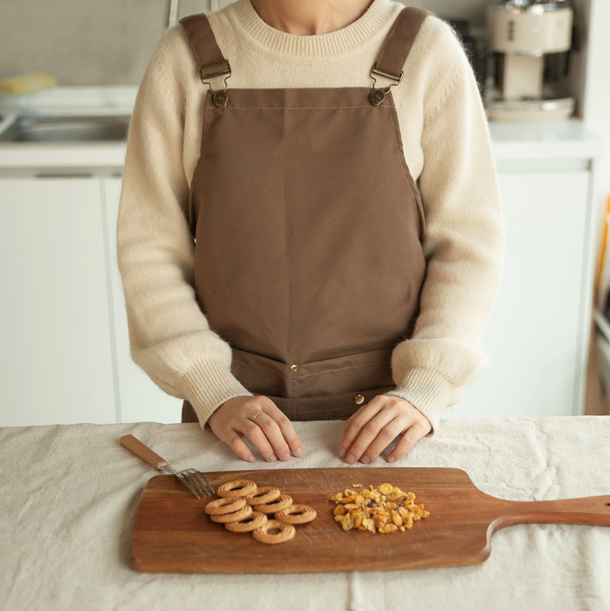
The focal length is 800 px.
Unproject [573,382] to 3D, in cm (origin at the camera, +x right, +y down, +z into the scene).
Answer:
(74, 21, 218)

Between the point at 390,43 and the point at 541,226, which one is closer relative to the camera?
the point at 390,43

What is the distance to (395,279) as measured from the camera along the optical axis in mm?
1140

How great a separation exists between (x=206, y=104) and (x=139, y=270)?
0.26 m

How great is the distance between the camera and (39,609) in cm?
71

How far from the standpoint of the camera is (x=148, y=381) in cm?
218

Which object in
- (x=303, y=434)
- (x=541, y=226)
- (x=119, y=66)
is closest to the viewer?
(x=303, y=434)

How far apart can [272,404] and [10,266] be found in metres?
1.32

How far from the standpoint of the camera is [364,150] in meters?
1.09

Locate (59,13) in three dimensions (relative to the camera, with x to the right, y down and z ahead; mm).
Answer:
(-745, -885, 2413)

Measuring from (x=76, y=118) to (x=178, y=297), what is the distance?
4.80ft

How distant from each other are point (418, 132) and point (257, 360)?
399mm

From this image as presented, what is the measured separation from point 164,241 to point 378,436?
1.44 ft

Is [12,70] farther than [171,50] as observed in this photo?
Yes

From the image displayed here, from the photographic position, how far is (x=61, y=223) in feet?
6.78

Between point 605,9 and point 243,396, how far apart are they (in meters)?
1.59

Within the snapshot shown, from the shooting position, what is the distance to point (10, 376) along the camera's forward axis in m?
2.19

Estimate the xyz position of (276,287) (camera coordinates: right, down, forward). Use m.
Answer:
(-0.04, -0.03, 1.11)

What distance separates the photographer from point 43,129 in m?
2.40

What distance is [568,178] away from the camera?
2003mm

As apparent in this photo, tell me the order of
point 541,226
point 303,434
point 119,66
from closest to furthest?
point 303,434
point 541,226
point 119,66

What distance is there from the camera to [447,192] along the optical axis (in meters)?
1.13
